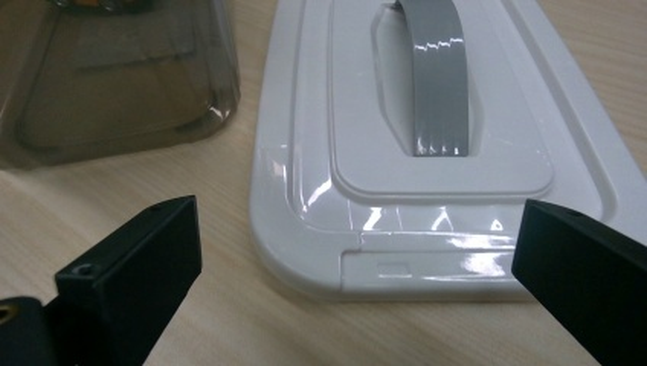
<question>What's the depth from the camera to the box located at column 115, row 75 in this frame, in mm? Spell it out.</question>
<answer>one hundred ninety millimetres</answer>
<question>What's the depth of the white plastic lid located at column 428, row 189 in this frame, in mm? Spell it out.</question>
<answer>one hundred forty millimetres</answer>
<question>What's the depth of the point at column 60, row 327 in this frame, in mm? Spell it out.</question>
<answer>fifty-three millimetres</answer>
